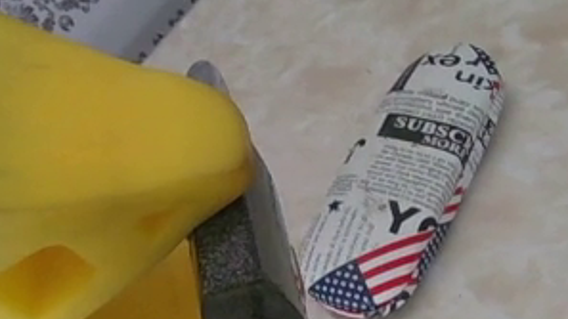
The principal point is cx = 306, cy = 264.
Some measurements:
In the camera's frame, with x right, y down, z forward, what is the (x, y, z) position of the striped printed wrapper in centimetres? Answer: (4.3, -3.6, 36.3)
